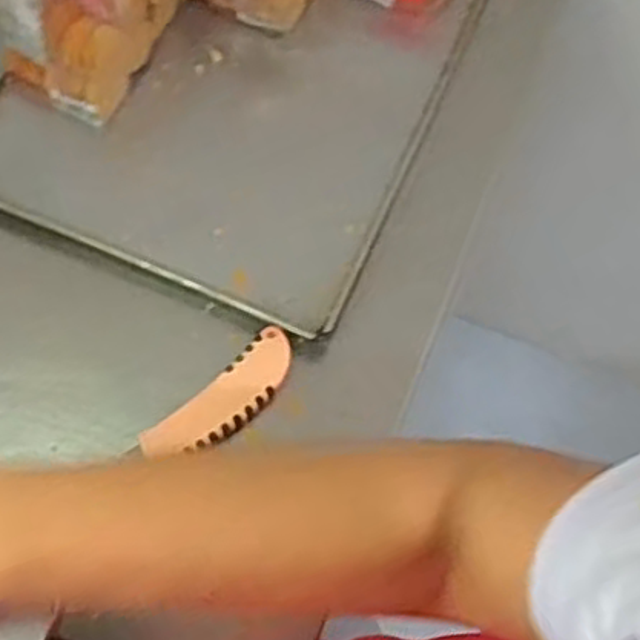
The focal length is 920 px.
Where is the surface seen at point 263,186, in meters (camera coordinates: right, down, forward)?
(-0.043, -0.100, 0.695)

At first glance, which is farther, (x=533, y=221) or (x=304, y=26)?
(x=533, y=221)

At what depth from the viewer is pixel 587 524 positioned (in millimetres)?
284

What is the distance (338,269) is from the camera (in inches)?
25.80

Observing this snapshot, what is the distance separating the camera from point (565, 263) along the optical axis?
4.492ft

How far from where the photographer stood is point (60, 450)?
0.608 m

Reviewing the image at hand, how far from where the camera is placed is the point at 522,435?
4.953 feet

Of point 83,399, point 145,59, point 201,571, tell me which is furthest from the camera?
point 145,59

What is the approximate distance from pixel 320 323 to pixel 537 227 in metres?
0.793

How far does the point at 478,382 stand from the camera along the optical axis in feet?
4.938

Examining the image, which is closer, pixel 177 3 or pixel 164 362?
pixel 164 362

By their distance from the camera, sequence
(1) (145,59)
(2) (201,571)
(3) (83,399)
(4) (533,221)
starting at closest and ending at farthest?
(2) (201,571), (3) (83,399), (1) (145,59), (4) (533,221)

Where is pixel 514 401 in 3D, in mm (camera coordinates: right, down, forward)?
(313, 131, 1504)

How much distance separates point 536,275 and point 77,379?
0.905 meters

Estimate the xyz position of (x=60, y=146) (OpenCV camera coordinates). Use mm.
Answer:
(-193, -129, 683)

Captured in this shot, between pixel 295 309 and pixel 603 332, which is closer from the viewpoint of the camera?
pixel 295 309

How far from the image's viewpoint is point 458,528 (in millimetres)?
342

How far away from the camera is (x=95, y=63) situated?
654mm

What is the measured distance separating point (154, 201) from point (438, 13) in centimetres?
27.7

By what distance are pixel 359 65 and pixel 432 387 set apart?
0.842 meters

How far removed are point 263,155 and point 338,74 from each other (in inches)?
3.76

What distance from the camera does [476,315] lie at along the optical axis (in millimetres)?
1464

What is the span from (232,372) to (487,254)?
852mm
